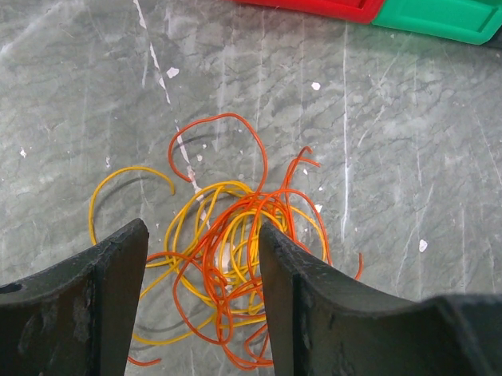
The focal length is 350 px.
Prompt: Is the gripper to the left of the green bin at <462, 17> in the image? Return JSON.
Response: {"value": true}

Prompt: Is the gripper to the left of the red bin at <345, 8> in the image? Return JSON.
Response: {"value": true}

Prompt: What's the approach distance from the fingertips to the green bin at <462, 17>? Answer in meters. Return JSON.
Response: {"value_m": 0.196}

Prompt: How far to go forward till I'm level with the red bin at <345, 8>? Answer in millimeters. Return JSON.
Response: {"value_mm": 171}

